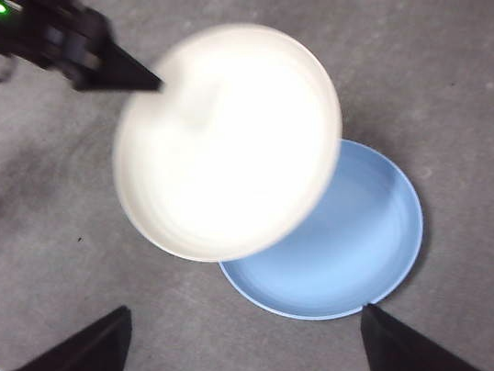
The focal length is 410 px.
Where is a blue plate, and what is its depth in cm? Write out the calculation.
Location: (349, 249)
Opposite edges: (272, 312), (407, 177)
Apparent size = √((407 − 272)² + (312 − 177)²) = 191 px
True size ≈ 18.5 cm
Distance from the camera = focal length × true size ÷ apparent size = 410 × 18.5 ÷ 191 = 39.7 cm
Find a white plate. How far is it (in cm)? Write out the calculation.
Location: (230, 141)
Opposite edges: (151, 242), (303, 47)
Apparent size = √((303 − 151)² + (242 − 47)²) = 247 px
True size ≈ 20.0 cm
Distance from the camera = focal length × true size ÷ apparent size = 410 × 20.0 ÷ 247 = 33.2 cm
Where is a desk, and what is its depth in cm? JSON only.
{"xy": [459, 91], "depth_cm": 47.0}
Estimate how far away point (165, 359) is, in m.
0.388
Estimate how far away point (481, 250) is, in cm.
38.1
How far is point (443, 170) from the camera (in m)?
0.428
